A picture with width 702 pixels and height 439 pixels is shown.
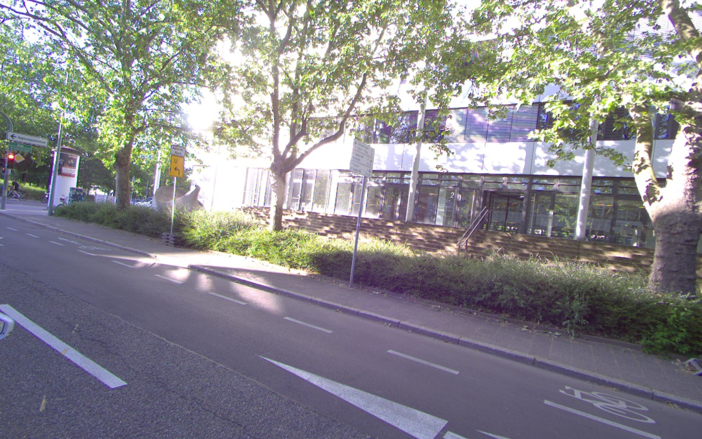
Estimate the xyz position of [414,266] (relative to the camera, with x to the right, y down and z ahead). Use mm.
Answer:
(1577, 906, 9267)

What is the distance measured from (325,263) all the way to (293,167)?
3.57 metres

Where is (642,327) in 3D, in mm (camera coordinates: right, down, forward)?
(5145, 1680, 6405)

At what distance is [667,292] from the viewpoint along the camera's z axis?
21.6ft

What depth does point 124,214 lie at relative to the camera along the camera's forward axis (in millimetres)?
16942

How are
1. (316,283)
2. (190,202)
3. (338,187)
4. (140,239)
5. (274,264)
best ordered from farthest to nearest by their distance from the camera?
1. (338,187)
2. (190,202)
3. (140,239)
4. (274,264)
5. (316,283)

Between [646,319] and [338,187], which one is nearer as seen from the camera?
[646,319]

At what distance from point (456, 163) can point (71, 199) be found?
873 inches

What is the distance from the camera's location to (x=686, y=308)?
20.4 ft

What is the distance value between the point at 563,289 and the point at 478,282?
5.45 feet

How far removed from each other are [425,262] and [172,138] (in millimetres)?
15871

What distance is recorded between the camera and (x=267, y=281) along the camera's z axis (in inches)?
349

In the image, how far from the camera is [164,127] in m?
18.3

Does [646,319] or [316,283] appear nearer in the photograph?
[646,319]

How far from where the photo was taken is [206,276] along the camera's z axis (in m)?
8.97

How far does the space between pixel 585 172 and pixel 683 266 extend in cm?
915

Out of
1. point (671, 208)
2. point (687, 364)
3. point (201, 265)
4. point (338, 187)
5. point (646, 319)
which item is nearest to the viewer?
point (687, 364)

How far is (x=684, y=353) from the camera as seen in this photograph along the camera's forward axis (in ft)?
19.9

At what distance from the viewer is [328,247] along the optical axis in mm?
10618

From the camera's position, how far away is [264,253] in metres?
11.2

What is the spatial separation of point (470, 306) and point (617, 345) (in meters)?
2.64

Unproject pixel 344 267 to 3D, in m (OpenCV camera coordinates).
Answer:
(-0.22, 0.99, 9.72)

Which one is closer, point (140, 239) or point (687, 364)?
point (687, 364)
